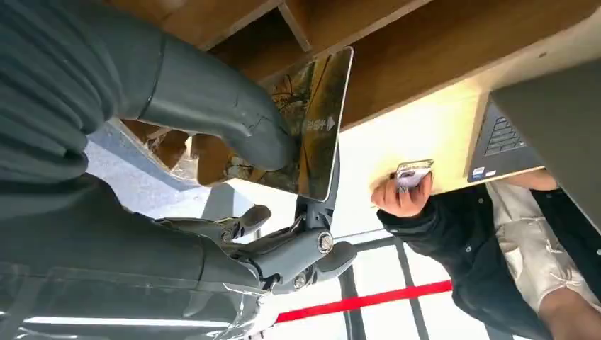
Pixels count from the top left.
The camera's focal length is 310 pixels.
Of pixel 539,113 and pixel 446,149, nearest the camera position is pixel 539,113.
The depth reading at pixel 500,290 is 680 millimetres.
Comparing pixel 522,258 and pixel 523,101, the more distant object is pixel 522,258.
